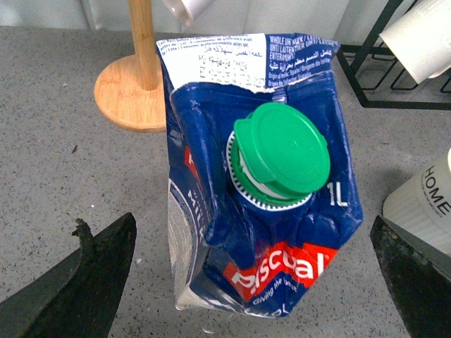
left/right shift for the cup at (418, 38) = 20.7 centimetres right
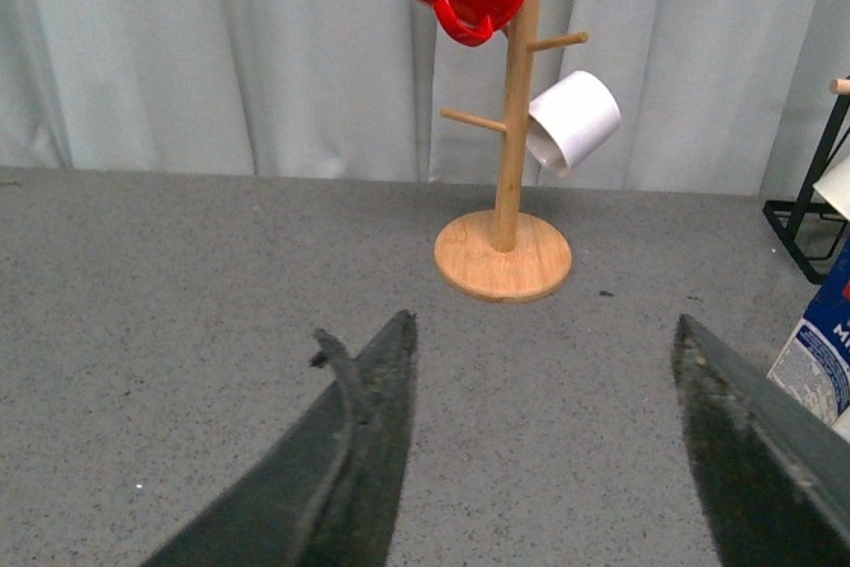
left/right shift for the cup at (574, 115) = 6.7 centimetres right
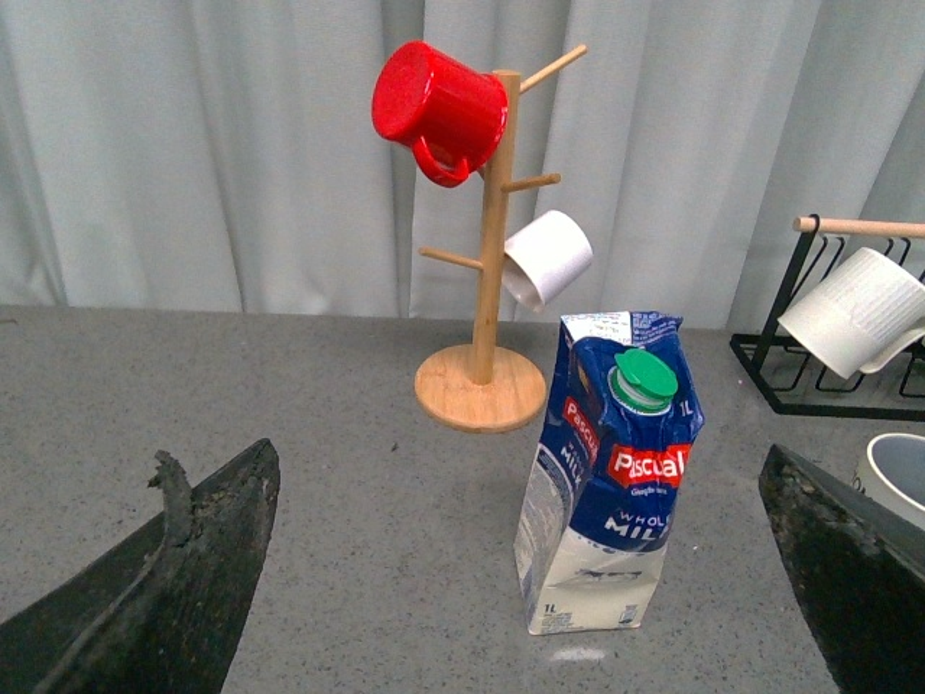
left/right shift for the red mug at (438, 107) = 2.4 centimetres left
